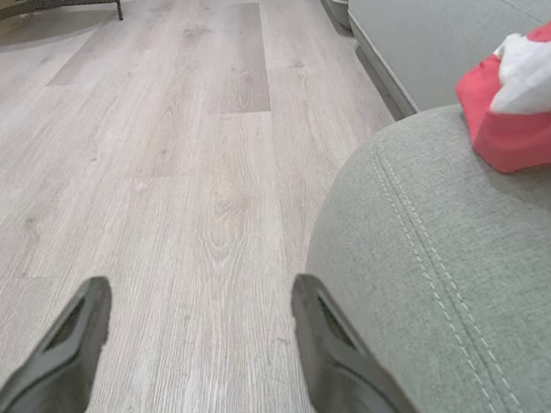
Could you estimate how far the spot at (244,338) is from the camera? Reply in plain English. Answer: 62.7 cm or so.
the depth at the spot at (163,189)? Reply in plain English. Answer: Around 92.6 cm.
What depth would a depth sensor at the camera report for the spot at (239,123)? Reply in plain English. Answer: Depth: 116.2 cm.
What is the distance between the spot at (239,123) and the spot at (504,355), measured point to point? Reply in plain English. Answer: Best guess: 101.0 cm.
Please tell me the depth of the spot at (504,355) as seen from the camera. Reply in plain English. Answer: About 20.7 cm from the camera.
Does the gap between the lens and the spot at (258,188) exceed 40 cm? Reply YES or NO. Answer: YES
